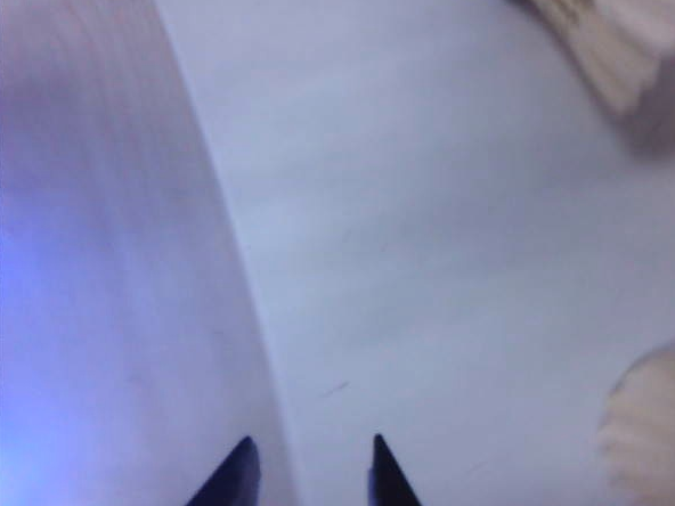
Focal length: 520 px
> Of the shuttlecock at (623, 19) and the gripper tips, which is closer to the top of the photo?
the shuttlecock at (623, 19)
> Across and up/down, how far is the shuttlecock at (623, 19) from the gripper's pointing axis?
right: 0.096 m / up: 0.052 m
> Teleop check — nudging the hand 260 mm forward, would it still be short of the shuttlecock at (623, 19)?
no
